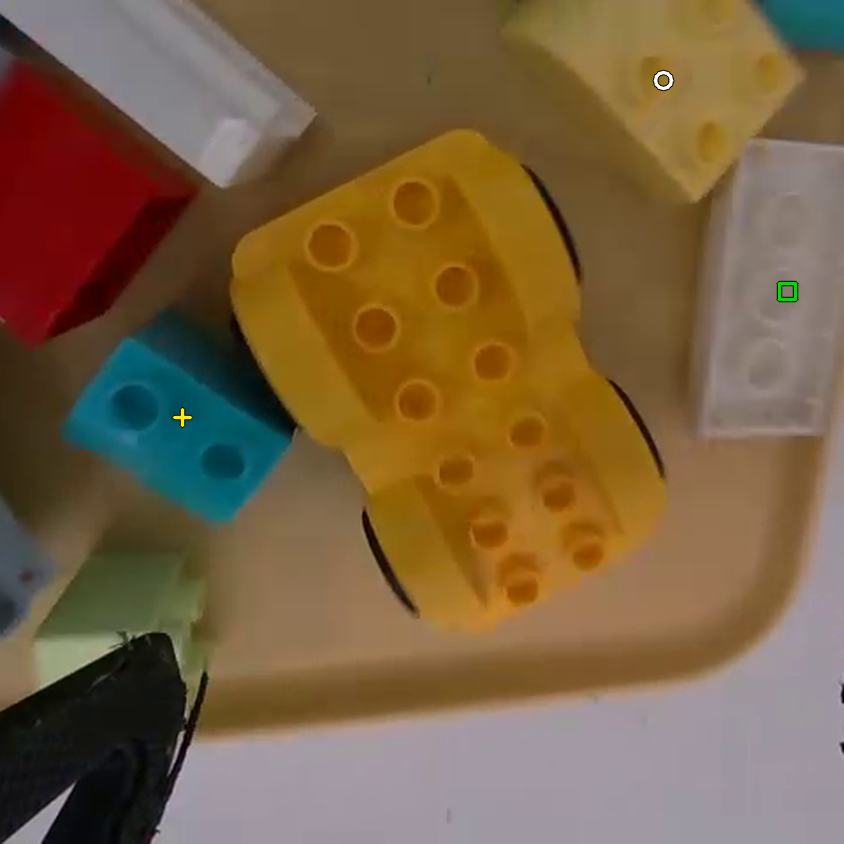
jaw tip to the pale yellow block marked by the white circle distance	4.2 inches.
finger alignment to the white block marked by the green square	Right by 2.4 inches; up by 1.3 inches.
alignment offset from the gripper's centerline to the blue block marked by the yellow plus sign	Left by 2.2 inches; up by 0.9 inches.
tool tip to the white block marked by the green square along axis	3.2 inches.
